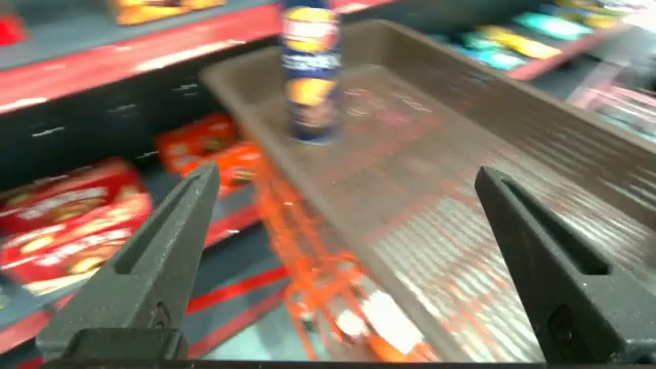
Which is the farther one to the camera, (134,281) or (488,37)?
(488,37)

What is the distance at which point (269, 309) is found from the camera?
1.00 meters

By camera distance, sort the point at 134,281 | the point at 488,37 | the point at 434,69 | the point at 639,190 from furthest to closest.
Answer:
the point at 488,37
the point at 434,69
the point at 639,190
the point at 134,281

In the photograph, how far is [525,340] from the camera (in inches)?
12.03

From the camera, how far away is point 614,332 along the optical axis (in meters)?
0.07

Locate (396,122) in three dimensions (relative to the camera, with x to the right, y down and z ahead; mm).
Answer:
(108, -96, 522)

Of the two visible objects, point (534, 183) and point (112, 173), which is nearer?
point (534, 183)

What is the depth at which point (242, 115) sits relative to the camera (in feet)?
1.32

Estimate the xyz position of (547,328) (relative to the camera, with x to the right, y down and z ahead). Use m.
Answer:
(0.057, 0.037, 0.086)

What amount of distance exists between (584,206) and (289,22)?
1.344 ft

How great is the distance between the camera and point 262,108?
0.55 metres

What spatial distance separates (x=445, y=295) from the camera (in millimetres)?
339

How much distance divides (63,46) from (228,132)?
0.40 metres

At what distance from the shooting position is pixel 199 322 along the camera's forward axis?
0.95 meters

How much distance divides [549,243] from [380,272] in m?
0.19

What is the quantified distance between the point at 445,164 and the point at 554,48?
0.95 metres

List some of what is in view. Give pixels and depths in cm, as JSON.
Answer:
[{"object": "cart can", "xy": [311, 71], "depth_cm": 41.8}, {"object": "basket", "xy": [482, 144], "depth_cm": 47.9}]

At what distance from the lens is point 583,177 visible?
40.9 centimetres
